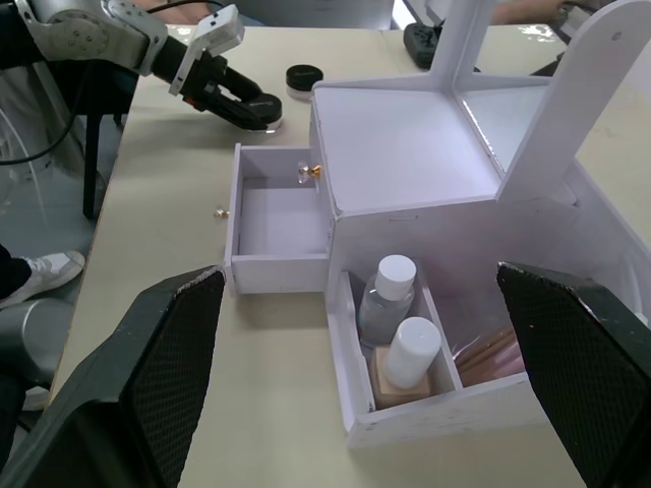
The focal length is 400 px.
(1) Is pixel (320, 107) further away from the camera than pixel (260, 125)?
Solution: No
(2) What distance separates pixel (105, 199) from the camera? (in cm)
Solution: 42.6 centimeters
(3) Depth of pixel (416, 330) from the viewer? (in cm)
Solution: 23.2 centimeters
(4) Let me know how far beyond pixel (615, 46) pixel (56, 312) sits along the viewing direction. (in cm)
Solution: 25.5 centimeters
(5) Could you estimate how far pixel (166, 177) is from the camera? (in cm)
Solution: 44.8 centimeters
(6) What's the straight distance from pixel (416, 330) over to pixel (166, 177)? (in cm)
Solution: 34.1 centimeters
(7) How far from pixel (105, 199) is pixel (320, 107)? (in cm)
Solution: 25.4 centimeters
(8) How far is pixel (615, 46) to pixel (260, 125)? (in cm)
Solution: 38.3 centimeters
